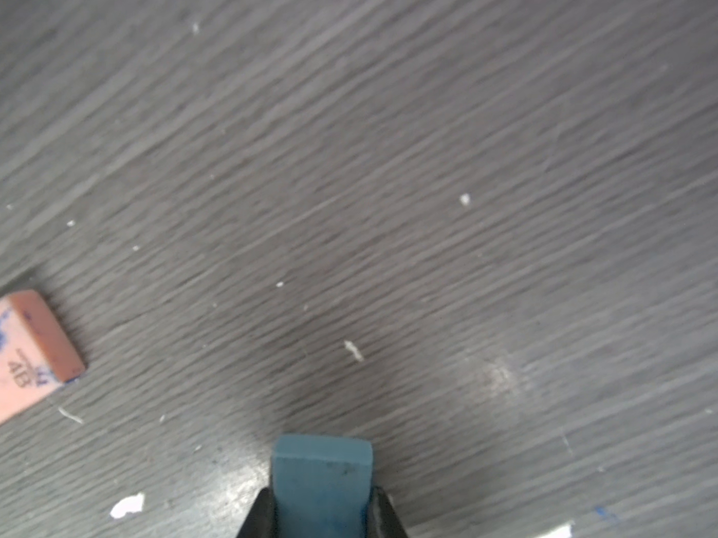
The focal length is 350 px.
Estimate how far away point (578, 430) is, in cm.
8.4
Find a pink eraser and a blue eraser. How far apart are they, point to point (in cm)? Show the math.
Pink eraser: at (6, 359), depth ≈ 8.6 cm
Blue eraser: at (321, 467), depth ≈ 8.1 cm
Difference across the image ≈ 8.2 cm
Depth difference = 8.6 - 8.1 = 0.5 cm
Total distance = √(difference across the image² + depth difference²) = √(8.2² + 0.5²) = 8.2 cm
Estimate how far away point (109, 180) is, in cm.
8.5
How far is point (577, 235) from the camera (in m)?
0.076
